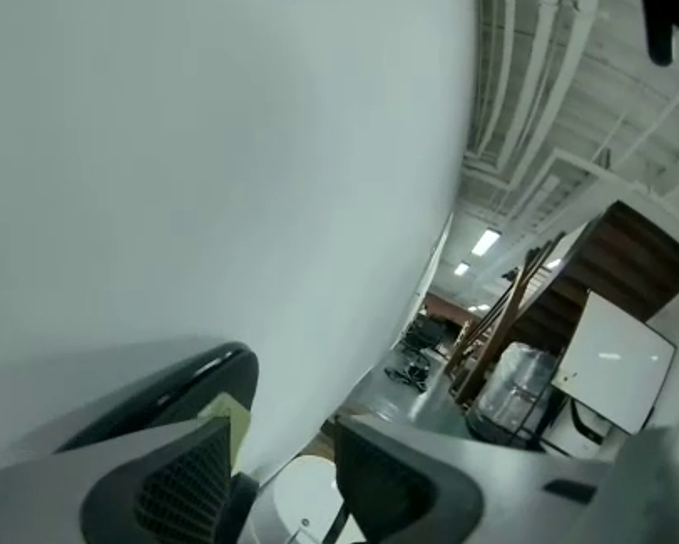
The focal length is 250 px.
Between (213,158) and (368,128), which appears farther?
(368,128)

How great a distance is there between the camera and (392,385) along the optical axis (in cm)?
280.1

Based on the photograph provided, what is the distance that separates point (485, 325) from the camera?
4221 millimetres

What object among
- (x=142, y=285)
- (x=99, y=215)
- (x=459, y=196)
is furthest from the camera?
(x=459, y=196)

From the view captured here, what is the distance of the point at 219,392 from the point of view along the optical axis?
202mm

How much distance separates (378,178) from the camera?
55.8 cm

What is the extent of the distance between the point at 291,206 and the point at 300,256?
9.5cm

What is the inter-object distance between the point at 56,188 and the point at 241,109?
0.533 ft

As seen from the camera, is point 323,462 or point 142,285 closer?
point 142,285

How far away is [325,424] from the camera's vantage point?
62.76 inches

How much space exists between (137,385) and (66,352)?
0.314 feet

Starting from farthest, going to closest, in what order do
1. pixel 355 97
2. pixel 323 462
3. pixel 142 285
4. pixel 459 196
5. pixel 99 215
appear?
pixel 459 196 > pixel 323 462 > pixel 355 97 > pixel 142 285 > pixel 99 215

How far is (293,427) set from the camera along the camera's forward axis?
0.869 metres

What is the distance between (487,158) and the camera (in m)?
2.062

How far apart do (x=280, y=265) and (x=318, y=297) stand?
189 millimetres

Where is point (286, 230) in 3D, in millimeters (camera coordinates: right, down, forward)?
(-69, -57, 333)

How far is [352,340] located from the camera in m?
1.036

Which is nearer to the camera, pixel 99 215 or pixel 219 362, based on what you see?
pixel 99 215

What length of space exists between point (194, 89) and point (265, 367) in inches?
17.31

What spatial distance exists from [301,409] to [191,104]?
935 millimetres

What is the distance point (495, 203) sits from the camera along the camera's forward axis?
2.860 metres

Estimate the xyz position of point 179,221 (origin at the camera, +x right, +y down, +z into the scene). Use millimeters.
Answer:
(-132, -45, 184)

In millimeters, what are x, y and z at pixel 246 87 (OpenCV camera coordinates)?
(-73, -166, 189)
